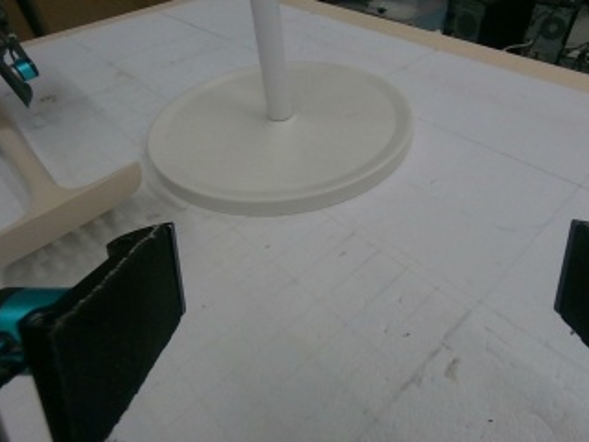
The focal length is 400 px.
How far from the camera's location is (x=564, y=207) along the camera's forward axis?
23.4cm

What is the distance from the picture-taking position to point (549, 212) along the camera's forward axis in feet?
0.760

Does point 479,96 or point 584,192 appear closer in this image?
point 584,192

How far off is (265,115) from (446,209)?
0.162 m

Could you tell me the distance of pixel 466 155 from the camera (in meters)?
0.280

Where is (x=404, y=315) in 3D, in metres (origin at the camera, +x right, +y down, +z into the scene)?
(0.054, 0.046, 0.193)

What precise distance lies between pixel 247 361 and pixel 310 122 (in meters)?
0.190

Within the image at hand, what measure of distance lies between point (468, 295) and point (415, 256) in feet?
0.115

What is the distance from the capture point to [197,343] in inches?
7.68

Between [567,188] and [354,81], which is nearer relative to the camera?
[567,188]

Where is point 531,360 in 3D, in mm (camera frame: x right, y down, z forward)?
(105, 62, 169)

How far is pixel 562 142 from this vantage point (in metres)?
0.280

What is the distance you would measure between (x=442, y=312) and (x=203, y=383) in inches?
4.60

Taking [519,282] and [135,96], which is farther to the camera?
[135,96]

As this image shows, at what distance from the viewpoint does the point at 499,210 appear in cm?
23.7

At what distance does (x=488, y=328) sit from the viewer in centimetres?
18.3

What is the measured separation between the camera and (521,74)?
0.364m
